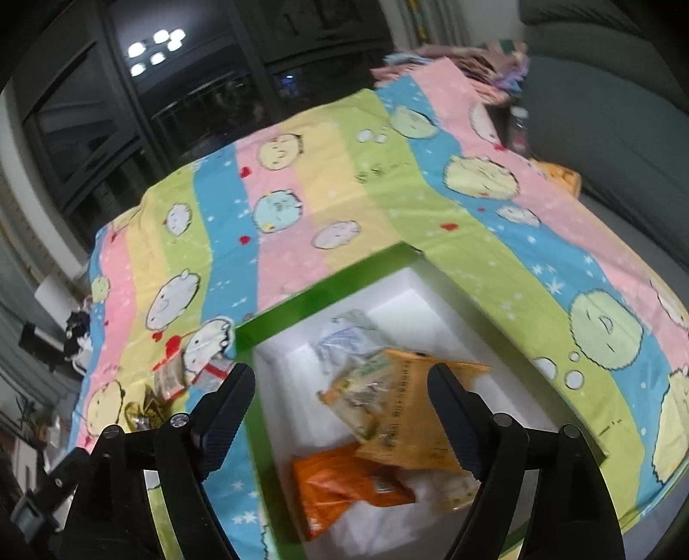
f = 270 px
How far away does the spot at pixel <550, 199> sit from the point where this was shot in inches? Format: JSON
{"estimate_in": 14.3}
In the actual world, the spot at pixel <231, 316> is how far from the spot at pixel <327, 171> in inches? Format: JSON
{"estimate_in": 13.5}
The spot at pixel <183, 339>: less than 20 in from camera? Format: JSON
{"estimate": true}
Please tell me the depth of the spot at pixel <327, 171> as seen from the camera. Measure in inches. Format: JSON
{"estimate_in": 19.9}
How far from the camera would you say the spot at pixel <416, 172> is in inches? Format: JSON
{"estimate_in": 19.0}
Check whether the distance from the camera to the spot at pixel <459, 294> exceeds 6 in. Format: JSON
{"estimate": true}
